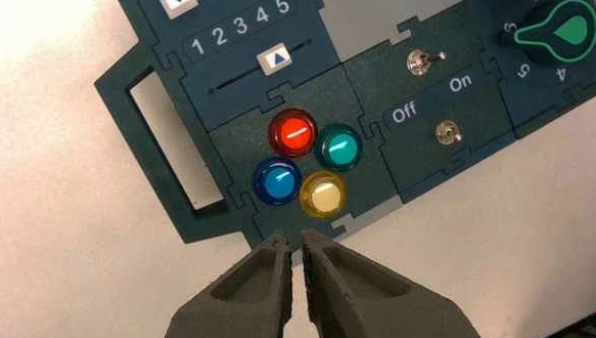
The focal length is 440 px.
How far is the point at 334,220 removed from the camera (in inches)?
12.48

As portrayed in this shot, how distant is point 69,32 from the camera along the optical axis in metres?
0.33

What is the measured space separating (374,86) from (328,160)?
6.0 cm

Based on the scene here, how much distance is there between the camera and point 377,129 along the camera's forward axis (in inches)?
12.26

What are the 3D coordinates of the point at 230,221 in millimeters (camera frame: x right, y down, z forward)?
(-47, 36, 303)

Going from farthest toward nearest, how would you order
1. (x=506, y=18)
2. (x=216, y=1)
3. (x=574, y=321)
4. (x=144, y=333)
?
1. (x=574, y=321)
2. (x=144, y=333)
3. (x=506, y=18)
4. (x=216, y=1)

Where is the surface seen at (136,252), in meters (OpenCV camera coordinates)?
(-0.137, 0.071, 0.367)

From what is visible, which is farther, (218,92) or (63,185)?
(63,185)

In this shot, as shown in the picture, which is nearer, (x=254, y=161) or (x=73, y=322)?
(x=254, y=161)

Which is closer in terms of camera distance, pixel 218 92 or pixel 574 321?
pixel 218 92

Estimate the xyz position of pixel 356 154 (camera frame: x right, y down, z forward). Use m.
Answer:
(0.038, -0.010, 0.301)

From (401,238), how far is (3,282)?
34.7 cm

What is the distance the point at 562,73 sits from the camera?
0.34 m

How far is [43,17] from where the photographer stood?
1.058ft

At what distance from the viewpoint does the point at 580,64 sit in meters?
0.34

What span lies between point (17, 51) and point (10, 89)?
0.03m

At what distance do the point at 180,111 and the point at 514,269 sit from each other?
0.37 meters

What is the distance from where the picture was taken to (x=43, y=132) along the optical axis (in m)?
0.34

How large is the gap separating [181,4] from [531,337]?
1.536 ft

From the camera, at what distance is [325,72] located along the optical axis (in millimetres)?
298

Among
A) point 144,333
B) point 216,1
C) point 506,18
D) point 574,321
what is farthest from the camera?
point 574,321

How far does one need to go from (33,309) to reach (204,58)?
10.22 inches

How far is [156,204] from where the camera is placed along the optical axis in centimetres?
36.4
